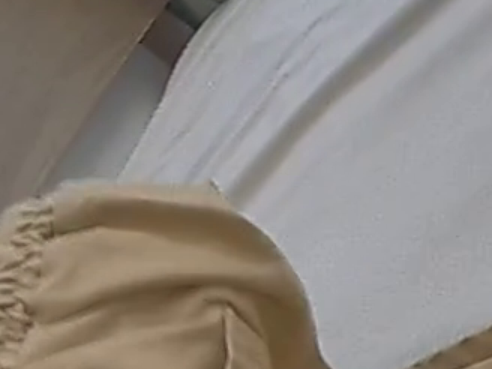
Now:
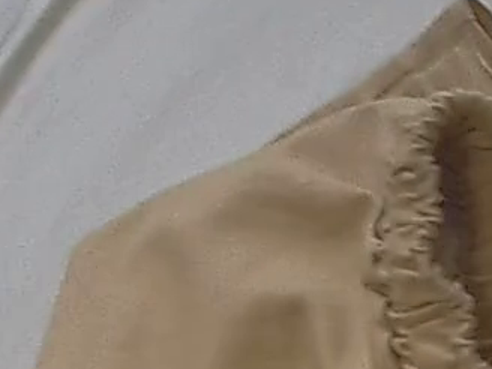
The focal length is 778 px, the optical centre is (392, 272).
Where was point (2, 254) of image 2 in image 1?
hidden
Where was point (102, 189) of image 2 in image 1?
[392, 289]
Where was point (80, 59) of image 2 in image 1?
[348, 153]
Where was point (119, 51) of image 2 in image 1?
[397, 152]
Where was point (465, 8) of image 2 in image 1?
out of view
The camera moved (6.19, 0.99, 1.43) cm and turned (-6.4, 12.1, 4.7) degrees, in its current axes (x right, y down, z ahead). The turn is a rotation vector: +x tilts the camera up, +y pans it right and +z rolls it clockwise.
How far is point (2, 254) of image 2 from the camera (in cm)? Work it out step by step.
Same point in image 1: hidden, so can't triangulate
Estimated depth ~ 44.9 cm
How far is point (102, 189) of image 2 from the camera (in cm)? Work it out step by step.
Same point in image 1: (392, 289)
Lens distortion: too large to triangulate
Estimated depth ~ 38.8 cm
